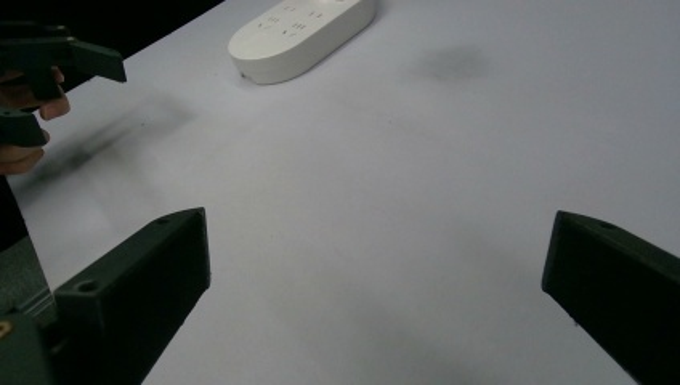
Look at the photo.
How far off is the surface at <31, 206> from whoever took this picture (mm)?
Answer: It's about 326 mm away.
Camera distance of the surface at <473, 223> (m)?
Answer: The surface at <473, 223> sits about 0.202 m away.
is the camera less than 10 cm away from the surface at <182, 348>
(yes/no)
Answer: no
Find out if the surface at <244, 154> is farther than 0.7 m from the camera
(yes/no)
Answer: no
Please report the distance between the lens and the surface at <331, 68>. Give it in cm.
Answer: 34.2 cm, roughly.
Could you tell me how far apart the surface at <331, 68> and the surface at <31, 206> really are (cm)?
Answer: I'd say 31.4 cm.
